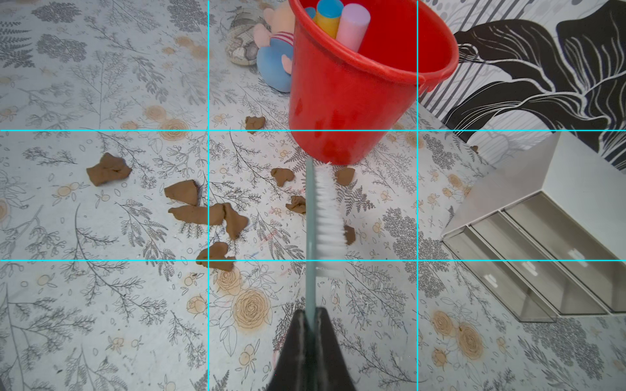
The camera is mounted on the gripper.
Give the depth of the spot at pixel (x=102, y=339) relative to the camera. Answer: 0.208 m
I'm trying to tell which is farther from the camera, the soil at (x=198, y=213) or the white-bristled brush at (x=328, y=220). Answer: the soil
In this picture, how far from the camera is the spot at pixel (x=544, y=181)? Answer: 0.244 m
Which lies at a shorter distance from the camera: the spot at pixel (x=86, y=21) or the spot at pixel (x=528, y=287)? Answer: the spot at pixel (x=528, y=287)
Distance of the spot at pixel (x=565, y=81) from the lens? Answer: 0.379 m
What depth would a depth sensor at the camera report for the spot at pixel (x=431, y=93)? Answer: 0.525 m
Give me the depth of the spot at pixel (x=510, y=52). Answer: 0.408 m
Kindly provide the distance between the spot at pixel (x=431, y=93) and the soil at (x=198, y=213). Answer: 0.559 m
